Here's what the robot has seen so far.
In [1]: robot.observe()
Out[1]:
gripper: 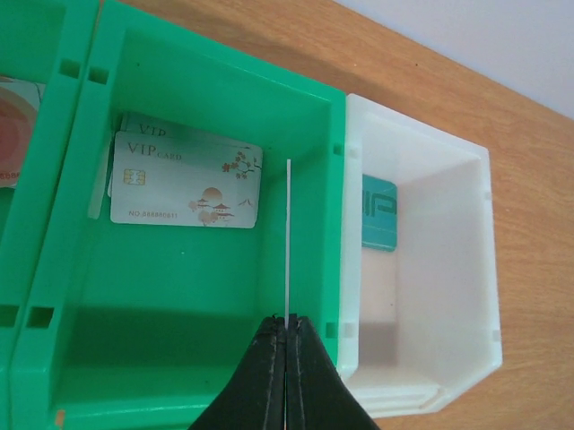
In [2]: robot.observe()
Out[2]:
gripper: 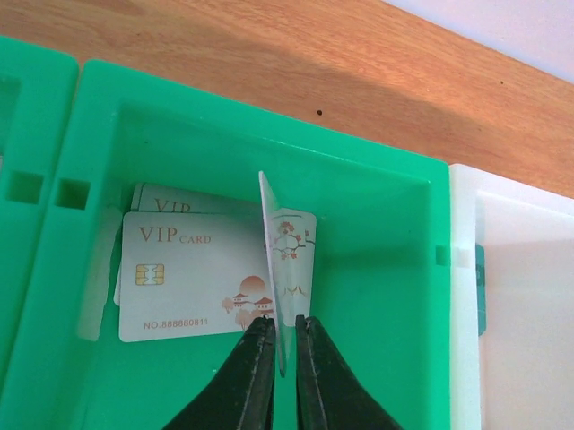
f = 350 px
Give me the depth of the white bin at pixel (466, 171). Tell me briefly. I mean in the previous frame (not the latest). Roughly 24.2 cm.
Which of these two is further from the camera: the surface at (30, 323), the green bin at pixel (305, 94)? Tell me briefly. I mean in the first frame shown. That would be the green bin at pixel (305, 94).
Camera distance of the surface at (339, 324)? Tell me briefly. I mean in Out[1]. Maybe 16.1 cm.
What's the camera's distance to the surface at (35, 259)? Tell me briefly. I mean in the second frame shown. About 7.5 cm.
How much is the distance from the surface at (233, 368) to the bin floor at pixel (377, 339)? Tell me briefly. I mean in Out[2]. Straight line: 8.4 cm.
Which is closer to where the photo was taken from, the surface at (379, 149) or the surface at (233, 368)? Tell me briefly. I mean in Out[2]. It looks like the surface at (233, 368) is nearer.
